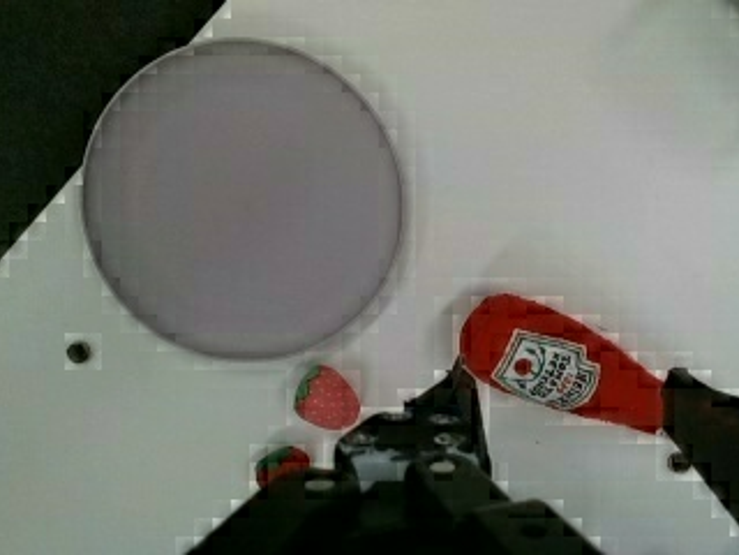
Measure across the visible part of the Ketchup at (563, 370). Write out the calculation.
True size: about 6.5 cm
Edge pixels: (550, 407), (581, 324)
Size in pixels = sqrt((581 - 550)^2 + (407 - 324)^2) = 89 px
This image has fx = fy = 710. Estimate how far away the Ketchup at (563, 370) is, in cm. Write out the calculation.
Distance = focal length * true size / size in pixels = 710 * 6.5 / 89 = 51.9 cm
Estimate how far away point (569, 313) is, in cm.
53.2
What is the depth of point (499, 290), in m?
0.53
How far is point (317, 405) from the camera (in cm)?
54.2
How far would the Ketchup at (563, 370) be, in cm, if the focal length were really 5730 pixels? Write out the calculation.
Distance = focal length * true size / size in pixels = 5730 * 6.5 / 89 = 418.5 cm
